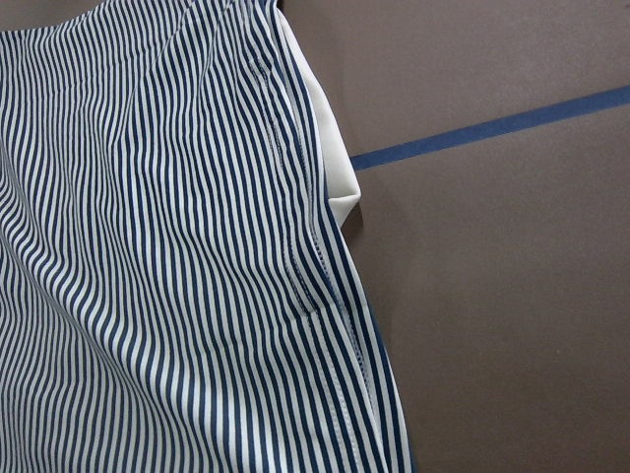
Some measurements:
Can you tell how far the spot at pixel (340, 429) is from the camera?
Somewhere near 22.4 cm.

Quick one: depth of the spot at pixel (136, 361)?
The camera is 27.0 cm from the spot at pixel (136, 361).

Could you estimate how far the spot at pixel (240, 78) is from the camera?
30.9 cm.

the spot at pixel (489, 101) or the spot at pixel (414, 434) nearer to camera
The spot at pixel (414, 434) is the nearer one.

Camera distance of the spot at pixel (331, 296)?
I'd say 23.8 cm.

